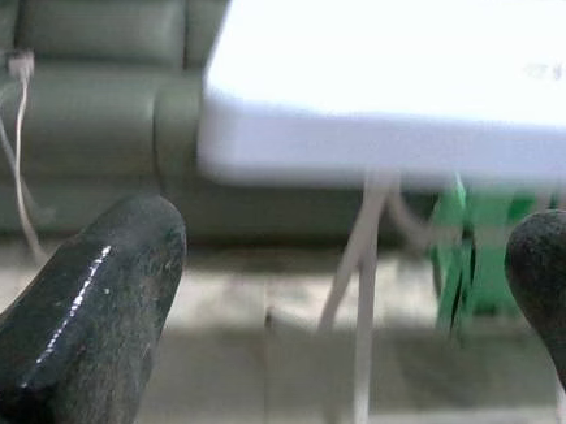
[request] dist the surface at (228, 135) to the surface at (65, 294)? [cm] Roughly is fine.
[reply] 24 cm
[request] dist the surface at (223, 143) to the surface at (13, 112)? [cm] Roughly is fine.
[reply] 99 cm
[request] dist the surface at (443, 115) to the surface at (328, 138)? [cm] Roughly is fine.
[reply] 7 cm
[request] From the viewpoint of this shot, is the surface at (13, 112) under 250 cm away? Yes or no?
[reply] Yes
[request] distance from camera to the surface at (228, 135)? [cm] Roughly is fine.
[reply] 30 cm
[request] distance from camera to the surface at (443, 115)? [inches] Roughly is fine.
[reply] 11 in
